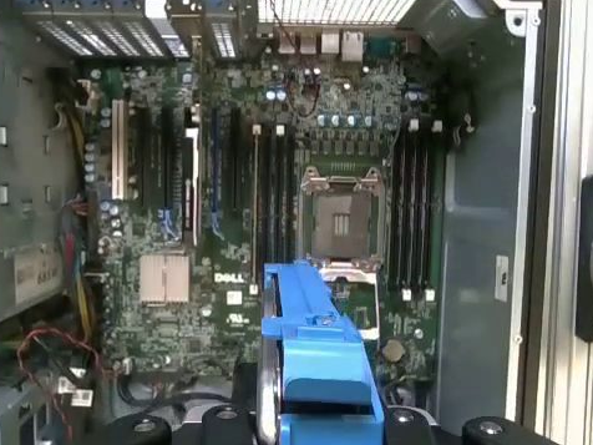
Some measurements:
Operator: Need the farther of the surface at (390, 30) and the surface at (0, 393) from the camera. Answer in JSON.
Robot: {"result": "surface at (390, 30)"}
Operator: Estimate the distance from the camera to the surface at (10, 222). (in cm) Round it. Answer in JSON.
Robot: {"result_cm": 32}
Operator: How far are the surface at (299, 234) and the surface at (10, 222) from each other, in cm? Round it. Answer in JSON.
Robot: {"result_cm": 23}
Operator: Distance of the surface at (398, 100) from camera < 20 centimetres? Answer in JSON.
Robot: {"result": false}
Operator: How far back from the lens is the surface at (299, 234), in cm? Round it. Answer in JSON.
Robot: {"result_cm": 45}
